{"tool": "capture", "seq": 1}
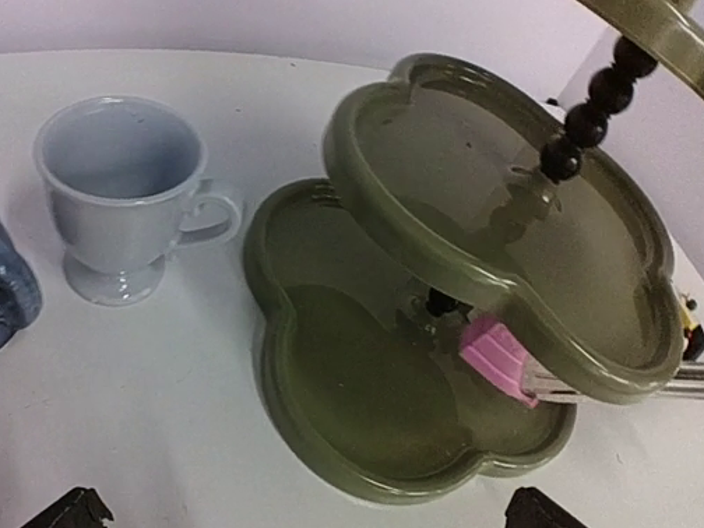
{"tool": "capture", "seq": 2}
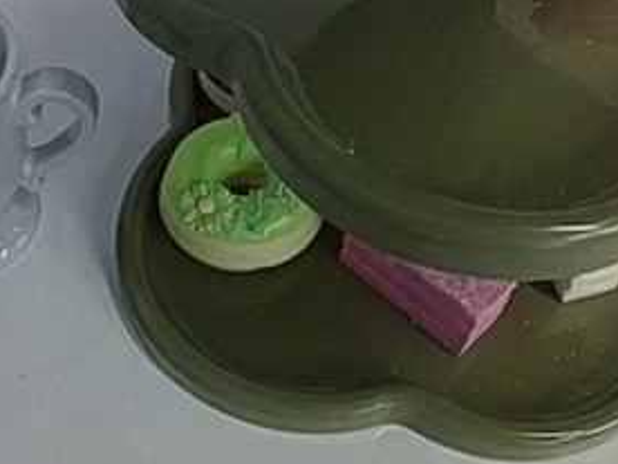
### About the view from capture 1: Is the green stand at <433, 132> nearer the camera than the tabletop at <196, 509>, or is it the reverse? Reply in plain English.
When the green stand at <433, 132> and the tabletop at <196, 509> are compared by distance to the camera, the closer is the tabletop.

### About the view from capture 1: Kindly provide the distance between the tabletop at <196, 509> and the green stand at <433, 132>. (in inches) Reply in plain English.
From the tabletop at <196, 509> to the green stand at <433, 132> it is 9.1 inches.

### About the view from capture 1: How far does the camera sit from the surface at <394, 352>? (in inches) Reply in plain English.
The camera is separated from the surface at <394, 352> by 12.1 inches.

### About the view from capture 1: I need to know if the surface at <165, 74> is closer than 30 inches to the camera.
yes

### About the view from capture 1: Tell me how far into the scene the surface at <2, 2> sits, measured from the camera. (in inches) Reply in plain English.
The z-distance from the camera to the surface at <2, 2> is 12.8 inches.

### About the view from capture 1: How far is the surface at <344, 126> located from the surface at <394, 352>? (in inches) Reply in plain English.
The segment joining the surface at <344, 126> and the surface at <394, 352> has a length of 6.4 inches.

